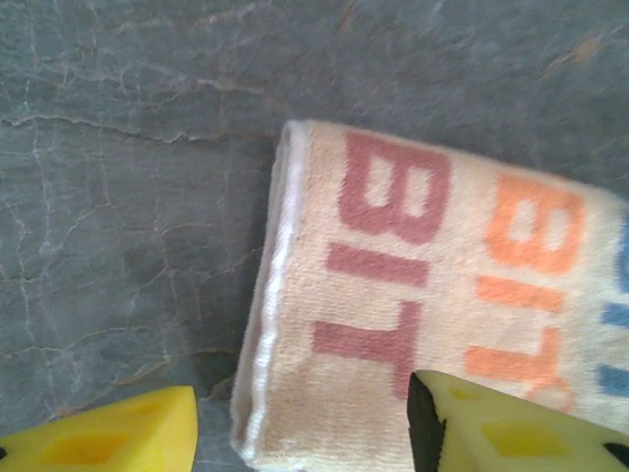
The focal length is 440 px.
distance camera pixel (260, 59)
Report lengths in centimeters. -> about 17 centimeters
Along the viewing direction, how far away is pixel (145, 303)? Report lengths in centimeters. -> about 15 centimeters
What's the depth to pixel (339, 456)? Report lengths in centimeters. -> about 14 centimeters
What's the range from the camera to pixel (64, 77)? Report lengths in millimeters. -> about 147 millimeters
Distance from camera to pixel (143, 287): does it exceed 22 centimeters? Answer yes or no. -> no
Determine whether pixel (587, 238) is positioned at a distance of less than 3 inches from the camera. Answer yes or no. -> no
